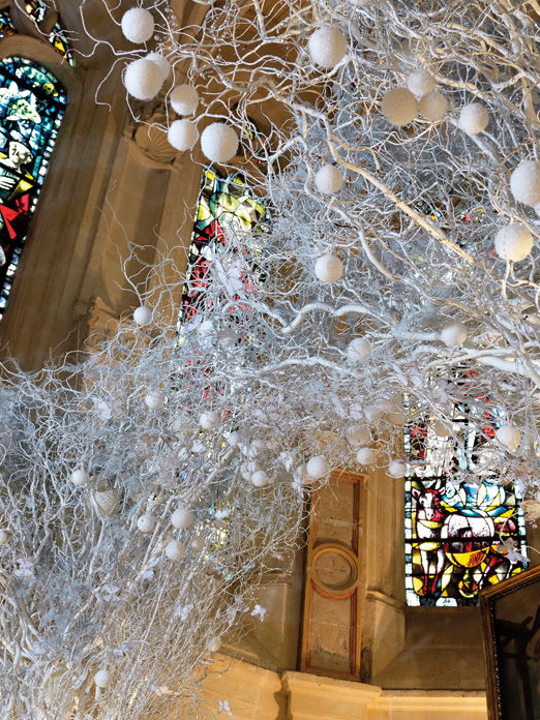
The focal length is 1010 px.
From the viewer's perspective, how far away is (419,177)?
3.99 m

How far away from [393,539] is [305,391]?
488cm

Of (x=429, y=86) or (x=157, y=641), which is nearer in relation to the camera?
(x=429, y=86)

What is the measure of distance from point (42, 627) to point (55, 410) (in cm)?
130

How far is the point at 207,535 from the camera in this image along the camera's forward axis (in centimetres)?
501

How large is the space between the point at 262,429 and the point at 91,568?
1177mm

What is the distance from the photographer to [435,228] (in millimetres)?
2484

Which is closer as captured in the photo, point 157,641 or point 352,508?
point 157,641

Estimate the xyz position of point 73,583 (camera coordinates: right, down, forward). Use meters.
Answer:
(-0.92, 1.06, 4.72)

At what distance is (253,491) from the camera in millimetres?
5384

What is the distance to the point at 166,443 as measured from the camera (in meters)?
4.72

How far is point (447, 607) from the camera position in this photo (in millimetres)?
8050

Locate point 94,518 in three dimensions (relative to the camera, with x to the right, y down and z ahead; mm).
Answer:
(-867, 786, 4979)

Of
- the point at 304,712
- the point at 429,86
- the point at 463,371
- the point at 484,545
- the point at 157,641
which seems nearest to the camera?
the point at 429,86

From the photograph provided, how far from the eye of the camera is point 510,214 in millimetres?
2402

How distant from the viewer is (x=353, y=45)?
2739 millimetres

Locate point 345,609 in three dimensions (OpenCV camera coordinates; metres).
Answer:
(0.58, 1.94, 7.76)

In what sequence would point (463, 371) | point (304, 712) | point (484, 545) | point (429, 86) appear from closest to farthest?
point (429, 86)
point (463, 371)
point (304, 712)
point (484, 545)

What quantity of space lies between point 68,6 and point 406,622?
19.6 feet

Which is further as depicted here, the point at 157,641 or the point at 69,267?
the point at 69,267

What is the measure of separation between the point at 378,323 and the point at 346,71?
0.96 meters

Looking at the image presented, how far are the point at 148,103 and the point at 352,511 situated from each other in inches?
147

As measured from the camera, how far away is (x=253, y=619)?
7360mm
